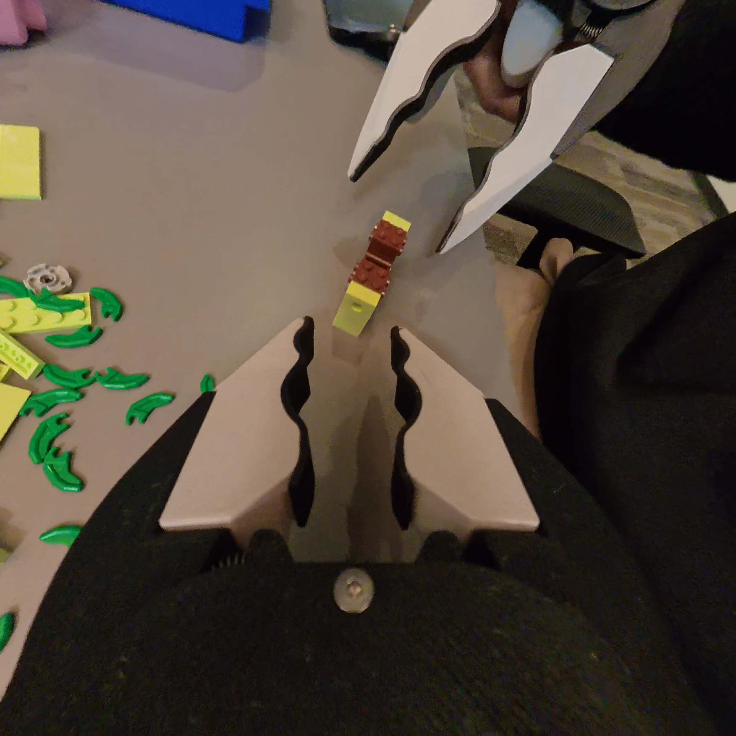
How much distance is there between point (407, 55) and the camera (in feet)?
0.502

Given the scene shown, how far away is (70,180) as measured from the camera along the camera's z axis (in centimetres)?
16.9

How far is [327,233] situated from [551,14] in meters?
0.145

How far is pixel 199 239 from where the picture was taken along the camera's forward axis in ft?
0.591

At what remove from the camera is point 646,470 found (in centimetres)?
15.7

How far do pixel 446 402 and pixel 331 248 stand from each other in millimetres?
148

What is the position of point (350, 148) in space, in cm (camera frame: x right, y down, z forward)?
(-1.4, -16.4, 24.8)

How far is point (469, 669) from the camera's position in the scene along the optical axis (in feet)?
0.145

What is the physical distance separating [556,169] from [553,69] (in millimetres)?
266

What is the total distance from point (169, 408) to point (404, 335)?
10.6 centimetres

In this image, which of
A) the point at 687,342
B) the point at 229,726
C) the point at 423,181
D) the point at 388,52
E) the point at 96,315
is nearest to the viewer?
the point at 229,726

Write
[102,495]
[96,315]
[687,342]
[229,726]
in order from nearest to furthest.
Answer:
[229,726]
[102,495]
[96,315]
[687,342]

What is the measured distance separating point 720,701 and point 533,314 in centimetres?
22.1

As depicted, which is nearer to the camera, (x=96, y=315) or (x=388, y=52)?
(x=96, y=315)

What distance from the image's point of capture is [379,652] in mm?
45

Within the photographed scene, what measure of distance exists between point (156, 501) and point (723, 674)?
0.682 feet

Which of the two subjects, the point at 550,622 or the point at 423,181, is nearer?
the point at 550,622

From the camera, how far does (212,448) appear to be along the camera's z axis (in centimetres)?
7.7

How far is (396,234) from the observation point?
181mm

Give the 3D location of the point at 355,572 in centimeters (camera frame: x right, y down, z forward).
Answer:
(-0.2, 3.1, 5.3)

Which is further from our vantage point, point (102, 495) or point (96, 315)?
point (96, 315)

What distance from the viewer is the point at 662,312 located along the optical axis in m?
0.184

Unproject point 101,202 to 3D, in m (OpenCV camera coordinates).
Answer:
(-0.139, -0.087, 0.170)
